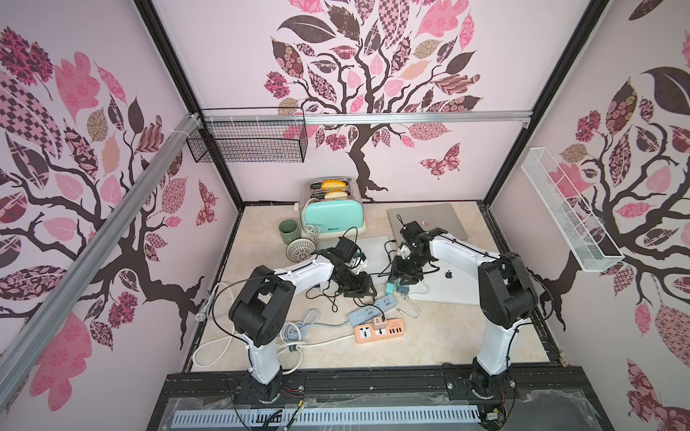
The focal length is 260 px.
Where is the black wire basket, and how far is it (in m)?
(277, 133), 0.952 m
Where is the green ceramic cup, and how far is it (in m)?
(289, 231), 1.074 m
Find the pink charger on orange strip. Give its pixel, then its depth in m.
(378, 324), 0.806 m
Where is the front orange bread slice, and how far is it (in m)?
(331, 194), 0.998 m
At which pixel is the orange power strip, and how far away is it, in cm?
(394, 328), 83.7 cm
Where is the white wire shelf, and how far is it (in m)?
(553, 193), 0.873 m
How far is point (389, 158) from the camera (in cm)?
110.5
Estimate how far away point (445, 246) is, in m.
0.65
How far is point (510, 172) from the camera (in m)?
1.11
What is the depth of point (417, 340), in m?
0.84
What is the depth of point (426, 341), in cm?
84.1
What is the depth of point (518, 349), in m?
0.82
